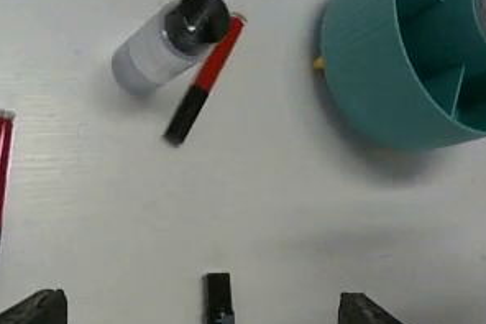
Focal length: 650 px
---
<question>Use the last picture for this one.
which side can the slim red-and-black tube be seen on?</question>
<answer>Left</answer>
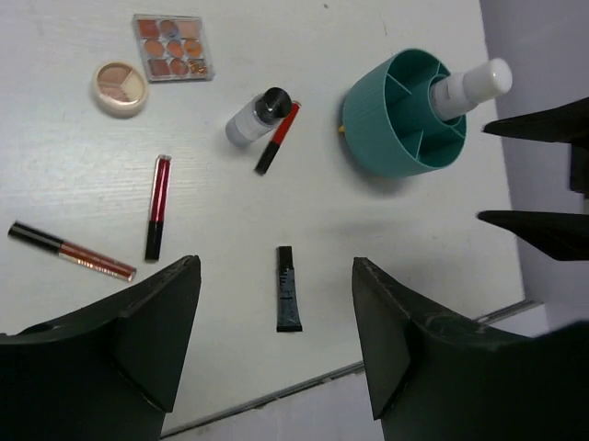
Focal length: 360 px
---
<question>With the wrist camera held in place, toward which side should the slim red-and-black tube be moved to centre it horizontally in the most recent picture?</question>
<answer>Right</answer>
